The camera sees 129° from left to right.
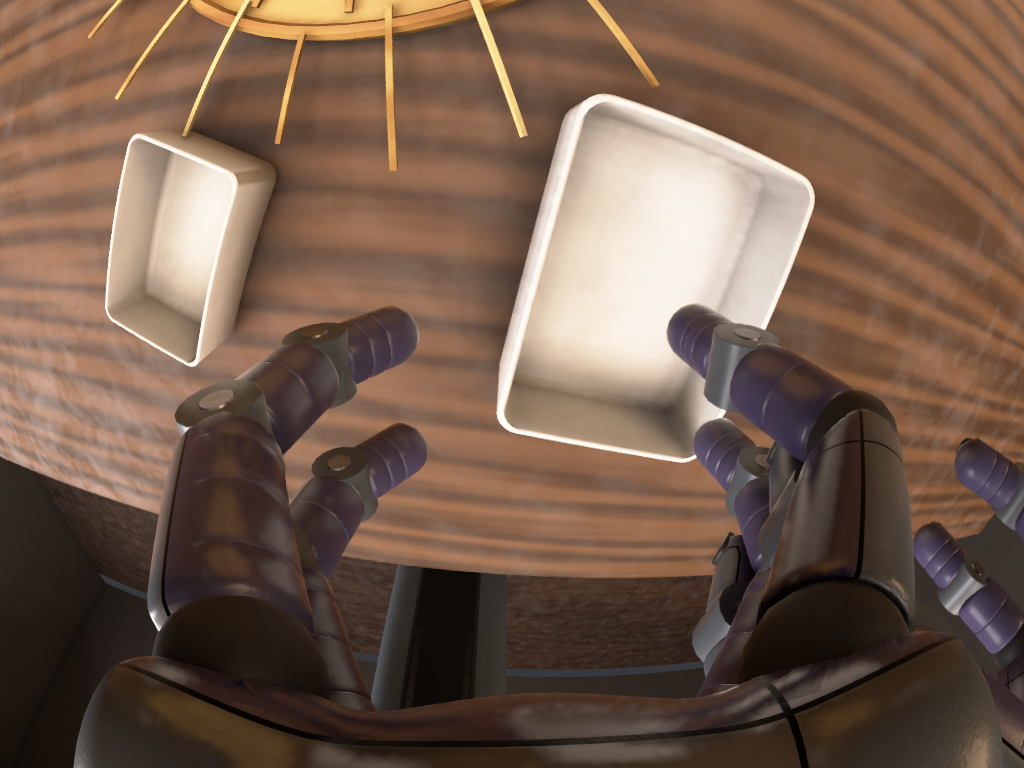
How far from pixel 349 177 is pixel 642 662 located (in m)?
2.474

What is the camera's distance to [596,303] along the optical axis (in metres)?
0.272

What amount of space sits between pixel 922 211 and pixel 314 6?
43.1cm

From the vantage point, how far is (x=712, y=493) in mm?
359

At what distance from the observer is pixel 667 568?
410mm

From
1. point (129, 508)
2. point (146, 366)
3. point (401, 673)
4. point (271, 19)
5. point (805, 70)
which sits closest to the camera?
point (271, 19)

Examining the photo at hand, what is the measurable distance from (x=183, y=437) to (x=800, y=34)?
0.347 m

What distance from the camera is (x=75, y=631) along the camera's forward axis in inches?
60.00

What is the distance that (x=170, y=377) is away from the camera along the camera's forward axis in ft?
0.991

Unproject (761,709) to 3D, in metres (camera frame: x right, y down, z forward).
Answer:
(0.021, 0.028, 0.028)

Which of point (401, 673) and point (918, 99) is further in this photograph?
point (401, 673)

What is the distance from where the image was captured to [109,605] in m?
1.782

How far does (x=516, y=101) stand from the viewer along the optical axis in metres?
0.216

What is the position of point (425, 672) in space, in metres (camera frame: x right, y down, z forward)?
(-0.150, 0.502, 0.672)

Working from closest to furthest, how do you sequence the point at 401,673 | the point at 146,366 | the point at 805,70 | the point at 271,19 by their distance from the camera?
the point at 271,19
the point at 805,70
the point at 146,366
the point at 401,673

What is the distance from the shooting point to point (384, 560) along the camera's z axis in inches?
15.86

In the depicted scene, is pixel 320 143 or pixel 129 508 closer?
pixel 320 143

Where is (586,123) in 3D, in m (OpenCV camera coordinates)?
(0.041, -0.142, 0.218)

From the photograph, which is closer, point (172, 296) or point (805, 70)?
point (805, 70)

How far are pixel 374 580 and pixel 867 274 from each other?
1.772 meters

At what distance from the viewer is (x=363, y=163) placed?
0.232 meters

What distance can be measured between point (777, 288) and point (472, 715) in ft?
0.788

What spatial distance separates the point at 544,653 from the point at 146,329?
2.152m
